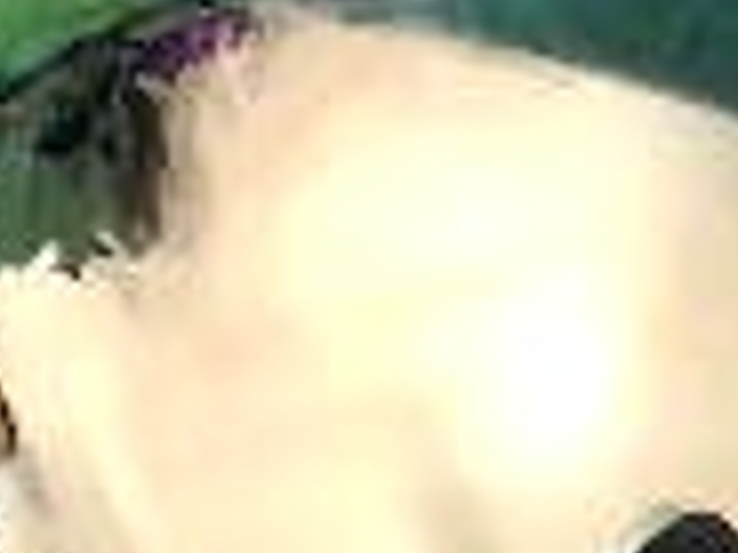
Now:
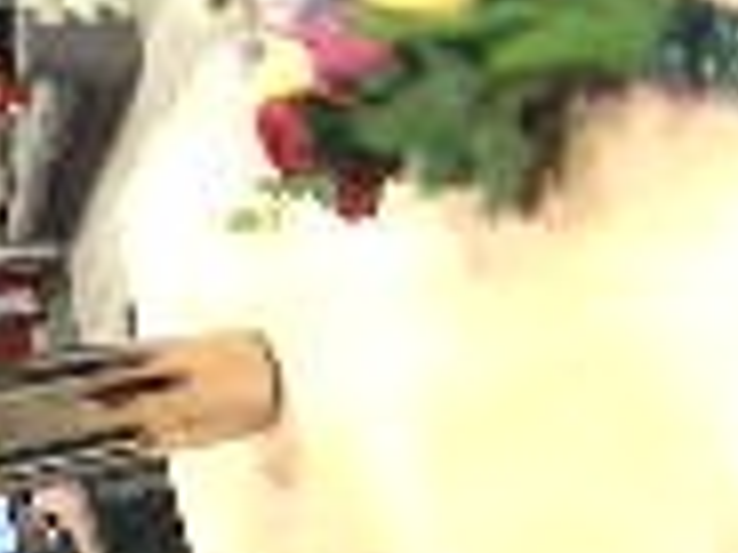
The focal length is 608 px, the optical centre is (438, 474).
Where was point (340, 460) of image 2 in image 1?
[81, 476]
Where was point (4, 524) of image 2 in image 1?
out of view
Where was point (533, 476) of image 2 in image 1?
[230, 504]
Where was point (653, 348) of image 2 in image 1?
[293, 353]
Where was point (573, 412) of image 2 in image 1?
[241, 433]
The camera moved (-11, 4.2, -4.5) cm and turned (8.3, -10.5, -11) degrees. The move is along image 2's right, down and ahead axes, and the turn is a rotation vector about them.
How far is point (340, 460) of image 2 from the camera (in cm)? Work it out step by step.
In image 1: (81, 476)
Lens distortion: too large to triangulate
Depth by eye ≈ 49.3 cm
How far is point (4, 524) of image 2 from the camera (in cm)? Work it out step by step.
In image 1: out of view, so can't triangulate
Depth by eye ≈ 191.5 cm
